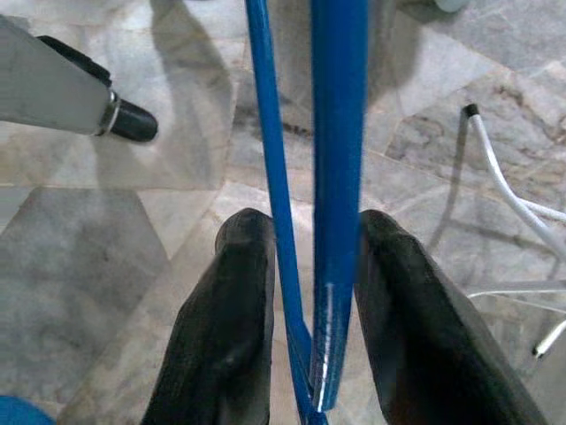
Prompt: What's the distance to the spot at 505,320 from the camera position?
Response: Approximately 99.8 cm.

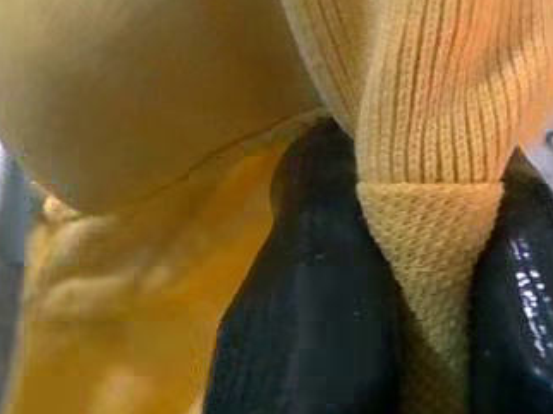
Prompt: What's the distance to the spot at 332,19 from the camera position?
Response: Approximately 6.9 cm.

